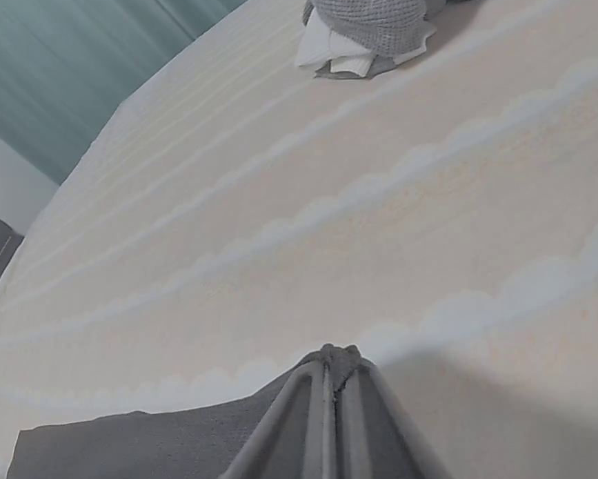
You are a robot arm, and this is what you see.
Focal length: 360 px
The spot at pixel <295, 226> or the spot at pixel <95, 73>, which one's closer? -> the spot at pixel <295, 226>
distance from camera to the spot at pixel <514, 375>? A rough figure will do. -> ~9 cm
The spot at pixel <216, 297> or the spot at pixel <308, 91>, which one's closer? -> the spot at pixel <216, 297>
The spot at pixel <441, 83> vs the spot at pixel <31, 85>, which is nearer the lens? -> the spot at pixel <441, 83>
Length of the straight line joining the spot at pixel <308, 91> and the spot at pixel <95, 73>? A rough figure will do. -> ~182 cm
